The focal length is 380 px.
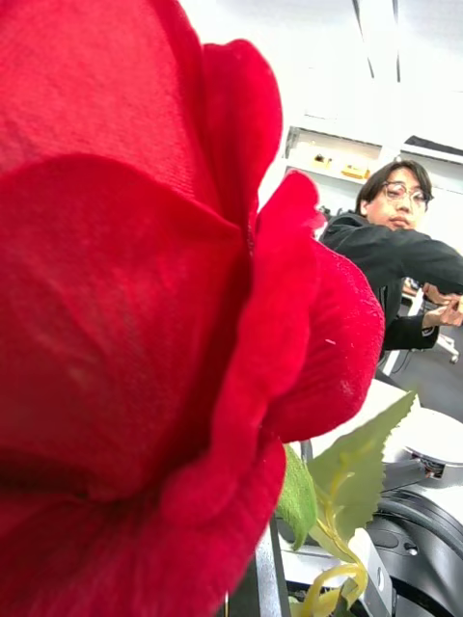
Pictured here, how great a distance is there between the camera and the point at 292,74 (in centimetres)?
484.3

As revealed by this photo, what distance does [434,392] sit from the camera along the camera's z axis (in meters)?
2.895

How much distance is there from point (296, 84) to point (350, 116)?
814mm

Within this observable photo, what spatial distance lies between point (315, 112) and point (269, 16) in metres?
1.340

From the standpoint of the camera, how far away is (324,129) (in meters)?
4.898

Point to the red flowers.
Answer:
(145, 289)

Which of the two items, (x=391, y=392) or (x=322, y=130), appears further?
(x=322, y=130)

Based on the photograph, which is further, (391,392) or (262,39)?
(262,39)

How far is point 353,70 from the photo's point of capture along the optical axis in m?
4.640

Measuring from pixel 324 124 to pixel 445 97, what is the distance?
1.420 m

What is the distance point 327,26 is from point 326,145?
1351 millimetres

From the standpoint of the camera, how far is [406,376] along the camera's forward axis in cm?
306.4

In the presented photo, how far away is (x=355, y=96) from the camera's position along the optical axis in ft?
15.648

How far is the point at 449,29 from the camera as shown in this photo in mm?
3384

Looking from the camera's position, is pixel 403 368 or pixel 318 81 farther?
pixel 318 81

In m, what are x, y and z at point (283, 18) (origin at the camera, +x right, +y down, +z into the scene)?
(0.550, -2.982, 3.838)

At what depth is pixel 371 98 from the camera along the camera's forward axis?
15.530 feet

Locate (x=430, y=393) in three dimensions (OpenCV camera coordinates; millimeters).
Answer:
(1542, 654, 2879)
